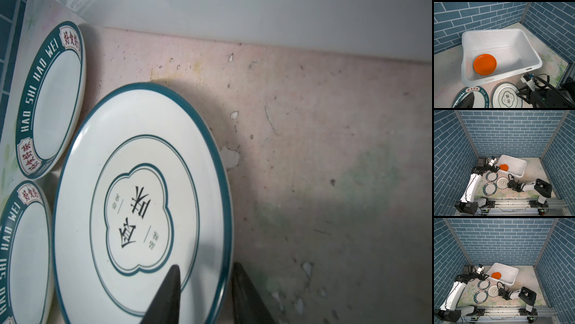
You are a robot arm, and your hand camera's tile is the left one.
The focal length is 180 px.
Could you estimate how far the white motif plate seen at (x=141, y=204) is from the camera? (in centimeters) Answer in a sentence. The white motif plate seen at (x=141, y=204) is at a depth of 12.9 cm.
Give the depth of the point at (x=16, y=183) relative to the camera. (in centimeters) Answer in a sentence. The point at (x=16, y=183) has a depth from the camera of 27.1 cm.
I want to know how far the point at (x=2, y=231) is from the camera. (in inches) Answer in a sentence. The depth of the point at (x=2, y=231) is 9.0 in.
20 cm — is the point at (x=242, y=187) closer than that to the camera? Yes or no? Yes
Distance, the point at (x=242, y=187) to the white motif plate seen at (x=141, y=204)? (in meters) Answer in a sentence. A string stretched from the point at (x=242, y=187) to the white motif plate seen at (x=141, y=204) would measure 0.076 m.
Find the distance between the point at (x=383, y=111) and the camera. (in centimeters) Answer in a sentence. From the viewpoint of this photo, the point at (x=383, y=111) is 8.0 cm away.
